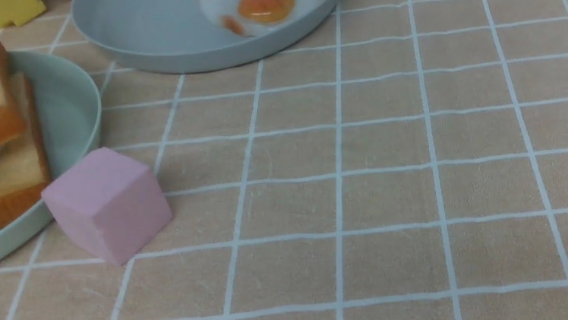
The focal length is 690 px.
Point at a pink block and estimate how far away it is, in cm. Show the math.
Location: (104, 201)
Edges: (78, 163), (143, 246)
Apparent size = √((143 - 78)² + (246 - 163)²) = 105 px
True size ≈ 4.7 cm
Depth = focal length · true size / apparent size = 690 · 4.7 / 105 = 30.9 cm
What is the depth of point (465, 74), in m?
0.390
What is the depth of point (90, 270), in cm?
31.4
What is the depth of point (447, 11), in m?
0.440
